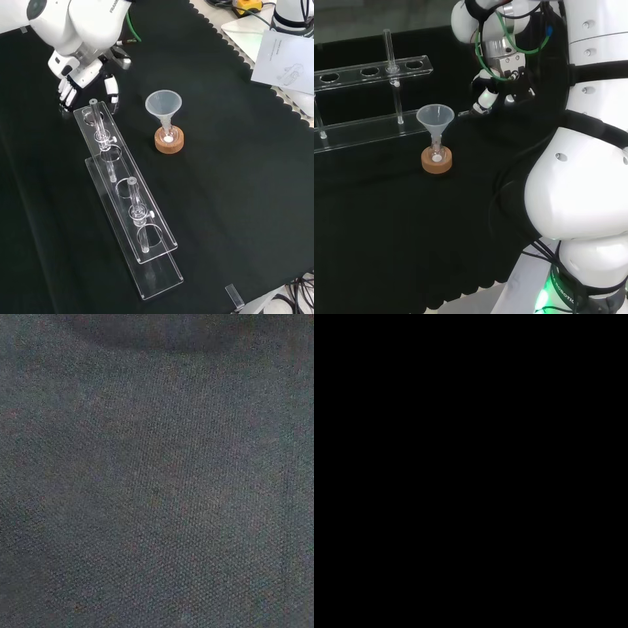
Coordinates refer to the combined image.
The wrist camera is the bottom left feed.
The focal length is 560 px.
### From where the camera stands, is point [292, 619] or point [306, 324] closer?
point [292, 619]

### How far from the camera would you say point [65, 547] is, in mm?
~139 mm

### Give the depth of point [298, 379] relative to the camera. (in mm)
~165 mm

